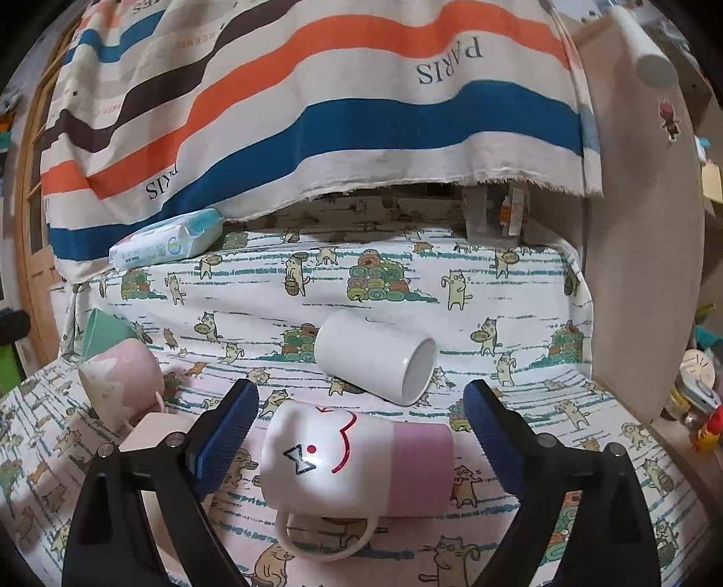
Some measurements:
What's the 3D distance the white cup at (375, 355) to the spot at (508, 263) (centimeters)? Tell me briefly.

Looks like 21.3 cm.

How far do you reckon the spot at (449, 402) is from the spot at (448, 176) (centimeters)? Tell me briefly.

Close to 27.3 cm.

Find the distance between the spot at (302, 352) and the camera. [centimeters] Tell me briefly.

Estimated at 37.9 cm.

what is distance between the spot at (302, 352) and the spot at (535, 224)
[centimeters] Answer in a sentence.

I'd say 40.3 cm.

